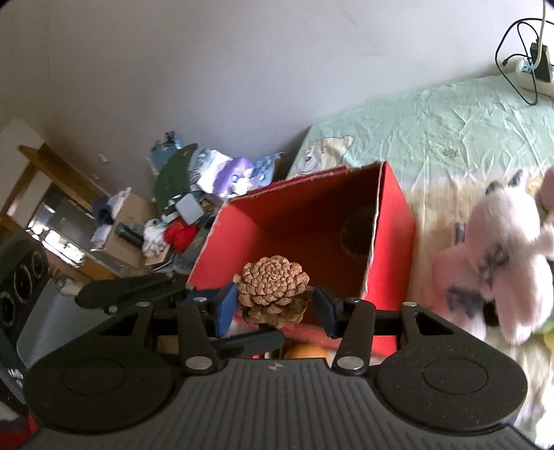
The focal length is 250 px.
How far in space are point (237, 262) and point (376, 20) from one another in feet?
1.912

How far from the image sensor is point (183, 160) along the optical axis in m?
0.822

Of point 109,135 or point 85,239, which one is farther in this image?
point 85,239

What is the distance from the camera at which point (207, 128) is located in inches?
35.93

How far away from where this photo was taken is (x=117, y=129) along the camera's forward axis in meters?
1.128

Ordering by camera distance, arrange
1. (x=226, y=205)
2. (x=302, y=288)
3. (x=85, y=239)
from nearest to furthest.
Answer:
(x=302, y=288) < (x=226, y=205) < (x=85, y=239)

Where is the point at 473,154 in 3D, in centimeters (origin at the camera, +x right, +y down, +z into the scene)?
(31.5, -11.1, 31.3)

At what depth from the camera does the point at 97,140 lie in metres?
1.308

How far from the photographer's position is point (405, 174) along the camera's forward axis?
394 mm

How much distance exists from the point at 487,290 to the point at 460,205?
0.549 feet

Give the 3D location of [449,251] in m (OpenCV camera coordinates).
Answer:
(0.177, 0.028, 0.220)

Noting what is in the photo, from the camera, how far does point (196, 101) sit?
2.643 feet

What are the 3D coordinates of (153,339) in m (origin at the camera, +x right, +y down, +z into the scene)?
(-0.038, 0.036, 0.068)

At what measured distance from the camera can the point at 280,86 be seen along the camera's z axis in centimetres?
65.1

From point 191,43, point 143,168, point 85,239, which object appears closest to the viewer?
point 191,43

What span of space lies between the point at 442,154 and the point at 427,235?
0.162 m

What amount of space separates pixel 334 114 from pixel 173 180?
1.811ft

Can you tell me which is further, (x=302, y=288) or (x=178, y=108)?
(x=178, y=108)

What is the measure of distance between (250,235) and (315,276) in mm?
159

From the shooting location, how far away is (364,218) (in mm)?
342

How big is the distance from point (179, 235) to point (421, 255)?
69.8 cm

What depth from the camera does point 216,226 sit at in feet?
1.446

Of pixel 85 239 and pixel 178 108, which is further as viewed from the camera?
pixel 85 239
